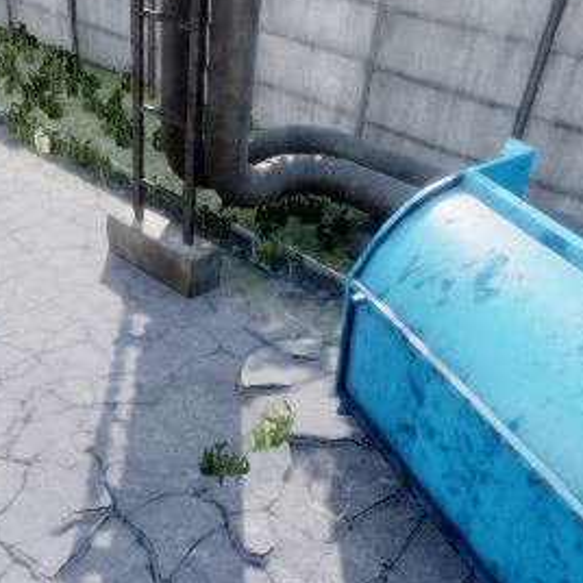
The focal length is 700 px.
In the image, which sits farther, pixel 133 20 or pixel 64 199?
pixel 64 199

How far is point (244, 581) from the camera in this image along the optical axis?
5.76 metres

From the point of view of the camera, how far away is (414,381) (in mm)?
5894

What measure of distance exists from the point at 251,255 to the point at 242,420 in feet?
12.4

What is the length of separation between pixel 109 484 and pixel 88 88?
38.8ft

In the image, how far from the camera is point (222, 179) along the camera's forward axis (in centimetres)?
950

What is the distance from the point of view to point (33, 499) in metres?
6.18

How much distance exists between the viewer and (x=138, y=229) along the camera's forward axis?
9.72m

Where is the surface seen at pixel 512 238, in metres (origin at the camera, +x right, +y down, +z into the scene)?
(1.73, -0.38, 5.92)

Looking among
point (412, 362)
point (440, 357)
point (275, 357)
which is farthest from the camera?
point (275, 357)

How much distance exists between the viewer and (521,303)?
5.35m

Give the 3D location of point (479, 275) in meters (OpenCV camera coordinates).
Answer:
(1.43, -0.09, 5.67)

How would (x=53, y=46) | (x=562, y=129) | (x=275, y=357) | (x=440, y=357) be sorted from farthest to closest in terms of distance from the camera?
(x=53, y=46)
(x=562, y=129)
(x=275, y=357)
(x=440, y=357)

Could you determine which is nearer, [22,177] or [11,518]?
[11,518]

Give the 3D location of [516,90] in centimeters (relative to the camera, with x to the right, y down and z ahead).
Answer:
(337, -298, 1166)

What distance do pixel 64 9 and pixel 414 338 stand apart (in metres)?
15.7

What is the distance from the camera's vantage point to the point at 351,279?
21.0ft

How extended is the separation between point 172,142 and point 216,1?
1.98 meters

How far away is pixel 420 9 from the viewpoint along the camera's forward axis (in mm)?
12174

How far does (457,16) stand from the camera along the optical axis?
1183 cm

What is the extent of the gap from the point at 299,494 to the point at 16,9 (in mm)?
17418

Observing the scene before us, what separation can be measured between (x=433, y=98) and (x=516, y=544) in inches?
356
